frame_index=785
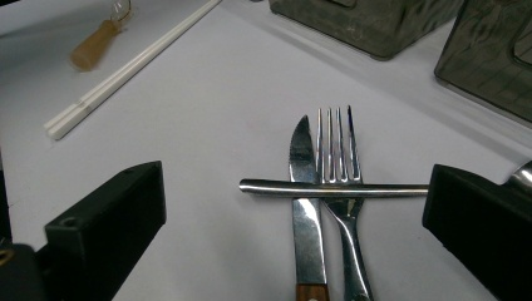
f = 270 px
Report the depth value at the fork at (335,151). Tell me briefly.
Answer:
I'd estimate 0.161 m.
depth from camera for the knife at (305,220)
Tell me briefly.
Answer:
0.135 m, roughly.
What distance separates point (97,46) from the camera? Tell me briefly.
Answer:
Approximately 0.273 m.
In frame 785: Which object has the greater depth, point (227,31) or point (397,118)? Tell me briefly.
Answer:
Point (227,31) is the more distant one.
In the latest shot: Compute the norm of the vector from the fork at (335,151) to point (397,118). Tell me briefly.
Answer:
Estimated: 0.049 m.
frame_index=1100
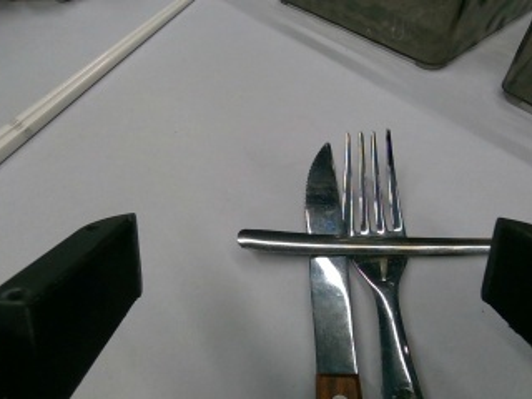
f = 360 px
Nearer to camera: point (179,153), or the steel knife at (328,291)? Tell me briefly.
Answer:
Closer: the steel knife at (328,291)
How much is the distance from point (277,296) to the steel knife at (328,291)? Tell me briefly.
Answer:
~0.019 m
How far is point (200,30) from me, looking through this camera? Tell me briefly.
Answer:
I'd say 0.267 m.
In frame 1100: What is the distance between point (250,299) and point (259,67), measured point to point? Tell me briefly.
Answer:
Around 0.152 m, point to point.
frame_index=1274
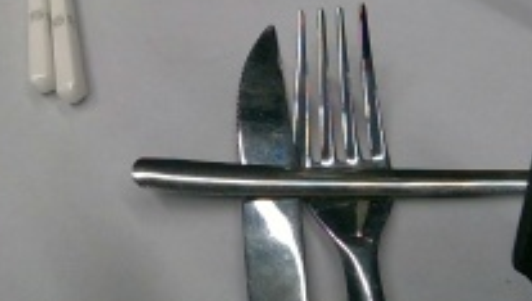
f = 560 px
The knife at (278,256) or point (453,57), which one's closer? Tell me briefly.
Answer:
The knife at (278,256) is nearer the lens.
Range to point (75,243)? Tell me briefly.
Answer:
Looks like 0.138 m.
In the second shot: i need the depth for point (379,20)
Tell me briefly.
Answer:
Estimated at 0.213 m.
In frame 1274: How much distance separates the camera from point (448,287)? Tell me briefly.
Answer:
0.133 m or so.
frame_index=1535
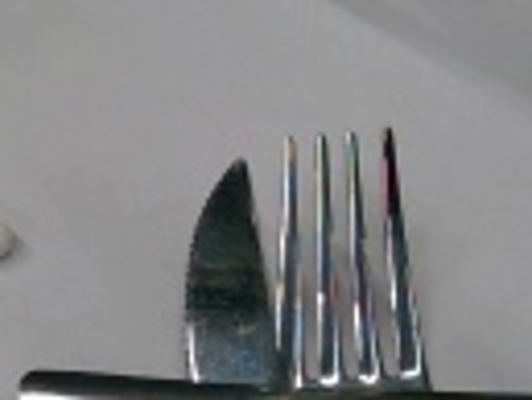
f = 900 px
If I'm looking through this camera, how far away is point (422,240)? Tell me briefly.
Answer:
The camera is 0.172 m from point (422,240).
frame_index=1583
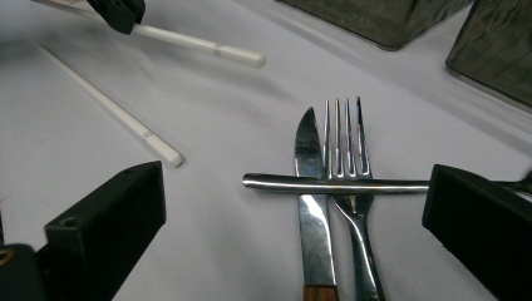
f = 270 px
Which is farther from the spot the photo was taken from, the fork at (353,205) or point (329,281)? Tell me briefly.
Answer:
The fork at (353,205) is the farther one.
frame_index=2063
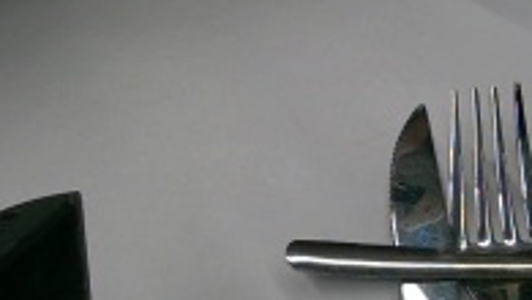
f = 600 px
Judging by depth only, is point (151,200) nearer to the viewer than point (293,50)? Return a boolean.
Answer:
True
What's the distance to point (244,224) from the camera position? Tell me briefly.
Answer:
Somewhere near 0.168 m.
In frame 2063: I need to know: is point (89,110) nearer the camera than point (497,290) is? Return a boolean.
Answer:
False
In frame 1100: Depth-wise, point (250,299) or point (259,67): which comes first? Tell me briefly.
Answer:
Pretty sure it's point (250,299).
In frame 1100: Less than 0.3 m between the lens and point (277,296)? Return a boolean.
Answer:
True
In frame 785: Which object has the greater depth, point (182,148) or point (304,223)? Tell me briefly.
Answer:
Point (182,148).
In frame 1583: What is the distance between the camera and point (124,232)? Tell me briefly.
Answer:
Roughly 0.063 m from the viewpoint.
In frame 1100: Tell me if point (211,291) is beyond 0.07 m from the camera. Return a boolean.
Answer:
True
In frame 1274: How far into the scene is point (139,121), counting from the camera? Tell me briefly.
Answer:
0.159 m.
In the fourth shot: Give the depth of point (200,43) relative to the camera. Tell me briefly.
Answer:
I'd estimate 0.212 m.
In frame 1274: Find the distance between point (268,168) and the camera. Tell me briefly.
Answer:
Approximately 0.144 m.
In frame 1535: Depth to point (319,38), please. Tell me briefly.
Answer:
Roughly 0.213 m from the viewpoint.
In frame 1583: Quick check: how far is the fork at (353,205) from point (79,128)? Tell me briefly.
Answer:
Somewhere around 0.190 m.
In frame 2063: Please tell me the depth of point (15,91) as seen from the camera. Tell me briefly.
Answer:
Close to 0.233 m.
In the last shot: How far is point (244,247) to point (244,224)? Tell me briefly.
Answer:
Roughly 0.008 m in a straight line.
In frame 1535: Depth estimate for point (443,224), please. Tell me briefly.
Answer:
Looks like 0.175 m.
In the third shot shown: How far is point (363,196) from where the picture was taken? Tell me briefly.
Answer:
About 0.142 m.
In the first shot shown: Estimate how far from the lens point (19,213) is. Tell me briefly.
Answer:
The depth is 0.163 m.
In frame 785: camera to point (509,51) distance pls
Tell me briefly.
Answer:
Around 0.149 m.
